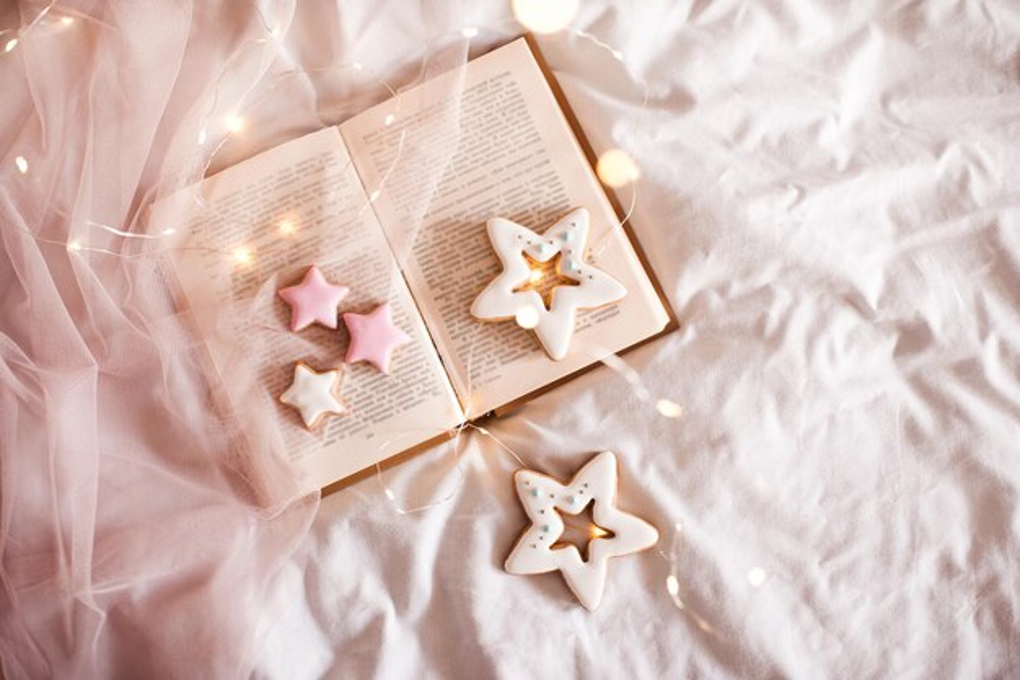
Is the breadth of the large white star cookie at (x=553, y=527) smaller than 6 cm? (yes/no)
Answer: No.
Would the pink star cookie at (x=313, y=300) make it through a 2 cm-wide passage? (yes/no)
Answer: No.
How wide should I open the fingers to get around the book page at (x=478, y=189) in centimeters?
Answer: 13.4 cm.
